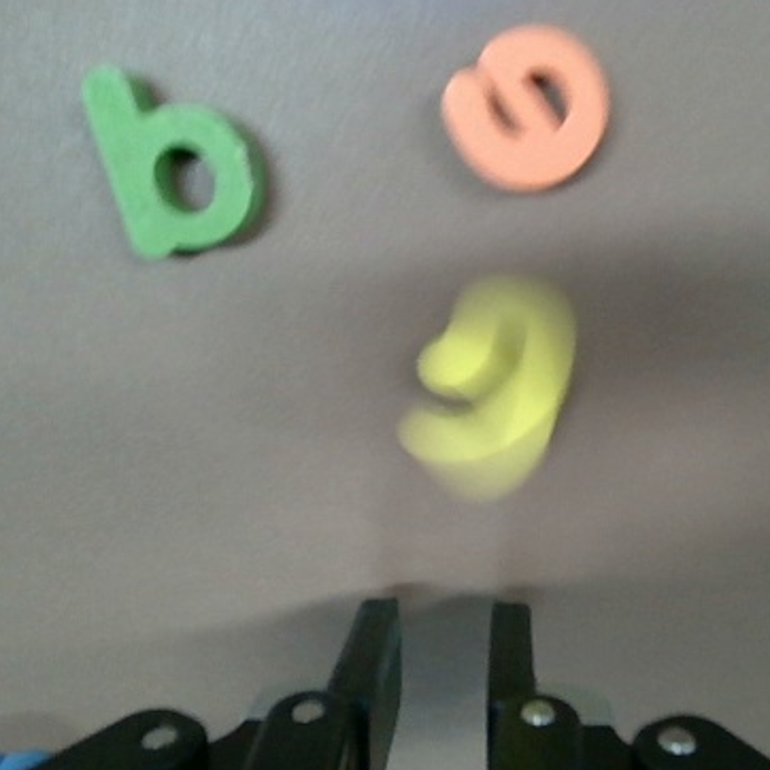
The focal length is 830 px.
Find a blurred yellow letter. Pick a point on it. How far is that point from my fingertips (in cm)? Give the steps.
Where the fingertips would meet: pixel (448, 654), depth ≈ 16.4 cm
Blurred yellow letter: pixel (494, 383), depth ≈ 15.2 cm
Ahead = object depth - fingertip depth = 15.2 - 16.4 = -1.2 cm
Right of the fingertips ≈ 0.9 cm
Down from the fingertips ≈ -5.4 cm
Total distance = √(ahead² + right² + down²) = √((-1.2)² + 0.9² + (-5.4)²) = 5.6 cm
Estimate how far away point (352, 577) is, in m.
0.16
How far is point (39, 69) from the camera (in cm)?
14.4
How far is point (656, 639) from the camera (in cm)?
16.6
